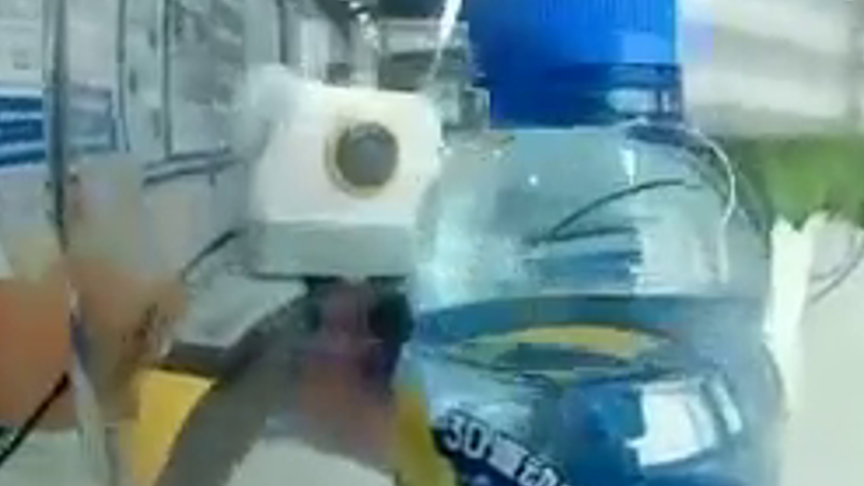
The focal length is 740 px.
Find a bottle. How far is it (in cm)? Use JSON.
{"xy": [592, 386], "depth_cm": 10.0}
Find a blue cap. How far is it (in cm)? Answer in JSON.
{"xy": [575, 29], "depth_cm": 10.3}
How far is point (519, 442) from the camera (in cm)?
9.9
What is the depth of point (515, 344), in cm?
10.3
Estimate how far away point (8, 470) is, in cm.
35.8
